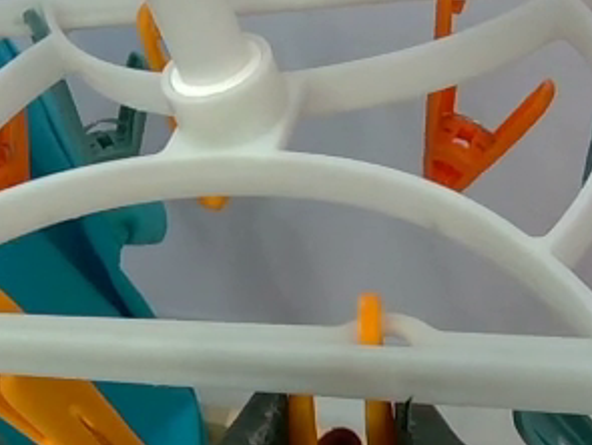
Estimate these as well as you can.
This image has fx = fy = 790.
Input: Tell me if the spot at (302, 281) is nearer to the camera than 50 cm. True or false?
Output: false
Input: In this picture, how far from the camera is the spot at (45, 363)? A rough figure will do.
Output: approximately 14 cm
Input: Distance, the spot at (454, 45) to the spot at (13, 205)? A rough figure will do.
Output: approximately 10 cm
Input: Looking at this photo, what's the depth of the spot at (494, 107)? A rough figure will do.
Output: approximately 48 cm
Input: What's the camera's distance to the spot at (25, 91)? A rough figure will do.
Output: approximately 21 cm
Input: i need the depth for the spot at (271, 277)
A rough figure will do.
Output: approximately 68 cm
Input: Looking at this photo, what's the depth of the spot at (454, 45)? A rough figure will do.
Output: approximately 18 cm
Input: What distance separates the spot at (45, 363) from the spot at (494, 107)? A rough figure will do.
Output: approximately 39 cm
